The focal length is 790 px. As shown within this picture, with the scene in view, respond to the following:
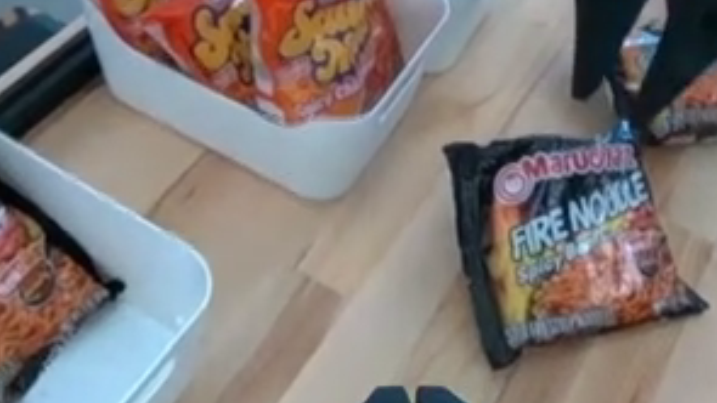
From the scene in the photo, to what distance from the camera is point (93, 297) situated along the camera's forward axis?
0.405 metres

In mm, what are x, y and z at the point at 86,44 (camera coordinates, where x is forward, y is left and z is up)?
(521, 178, 101)

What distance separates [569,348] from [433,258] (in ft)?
0.316

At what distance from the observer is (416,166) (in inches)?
20.80

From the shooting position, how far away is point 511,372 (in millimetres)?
442

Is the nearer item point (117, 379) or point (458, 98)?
point (117, 379)

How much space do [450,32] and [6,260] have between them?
12.70 inches

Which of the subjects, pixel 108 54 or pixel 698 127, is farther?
pixel 698 127

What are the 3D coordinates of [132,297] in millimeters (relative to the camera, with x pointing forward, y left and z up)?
(415, 121, -52)

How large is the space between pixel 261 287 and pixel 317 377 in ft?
0.211

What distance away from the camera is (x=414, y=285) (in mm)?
469

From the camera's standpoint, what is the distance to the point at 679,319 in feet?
1.588

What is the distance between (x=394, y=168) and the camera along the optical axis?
0.524 m

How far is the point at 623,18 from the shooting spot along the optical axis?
467 mm

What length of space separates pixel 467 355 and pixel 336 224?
0.114 metres

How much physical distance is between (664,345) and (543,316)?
0.090 meters

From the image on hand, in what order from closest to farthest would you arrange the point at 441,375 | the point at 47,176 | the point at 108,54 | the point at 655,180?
the point at 47,176 < the point at 441,375 < the point at 108,54 < the point at 655,180

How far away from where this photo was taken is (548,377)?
1.453 ft

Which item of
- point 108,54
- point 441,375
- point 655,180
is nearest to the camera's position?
point 441,375

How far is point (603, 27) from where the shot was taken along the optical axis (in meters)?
0.462

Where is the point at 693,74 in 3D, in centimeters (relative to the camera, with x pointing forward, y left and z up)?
(42.7, -17.6, 6.6)

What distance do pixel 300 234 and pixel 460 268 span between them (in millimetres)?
100

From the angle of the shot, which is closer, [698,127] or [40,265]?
[40,265]
